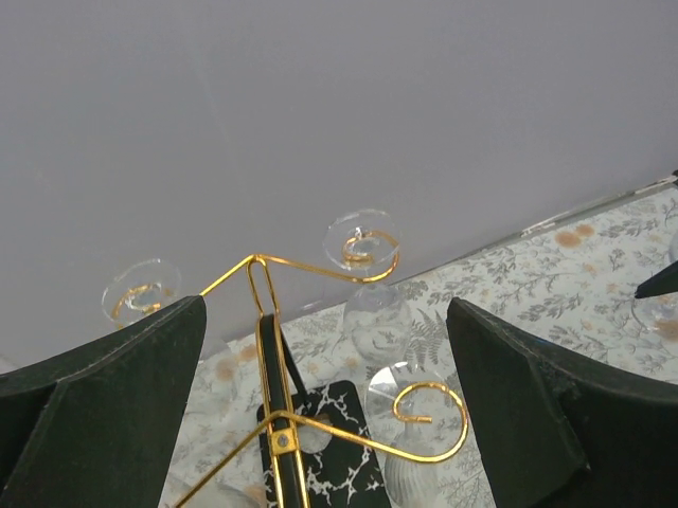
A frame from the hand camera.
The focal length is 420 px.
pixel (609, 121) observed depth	0.640 m
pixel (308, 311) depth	0.693 m
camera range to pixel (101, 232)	0.485 m
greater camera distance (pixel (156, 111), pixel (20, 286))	pixel (20, 286)
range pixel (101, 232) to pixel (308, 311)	0.335 m
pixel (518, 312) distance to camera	0.633 m
